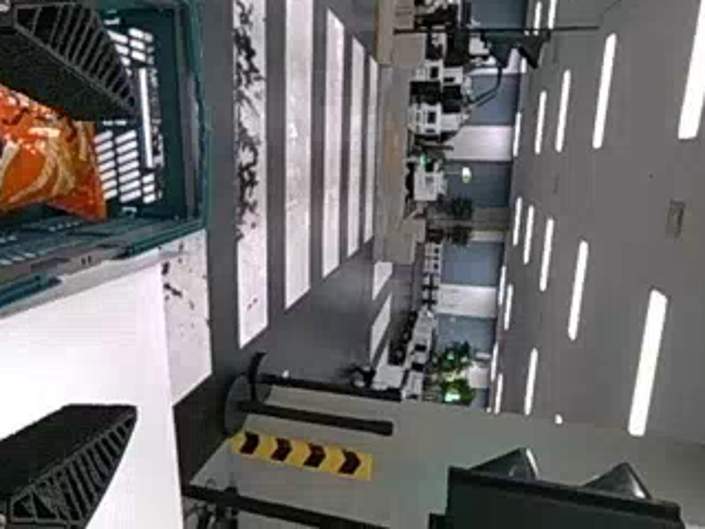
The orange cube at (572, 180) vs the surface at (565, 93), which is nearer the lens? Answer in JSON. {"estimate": null}
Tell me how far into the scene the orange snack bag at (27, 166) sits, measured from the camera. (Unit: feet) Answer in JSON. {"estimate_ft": 1.1}
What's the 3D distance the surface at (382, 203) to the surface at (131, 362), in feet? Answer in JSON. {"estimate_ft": 20.9}
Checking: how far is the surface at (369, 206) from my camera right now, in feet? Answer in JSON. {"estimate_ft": 20.0}
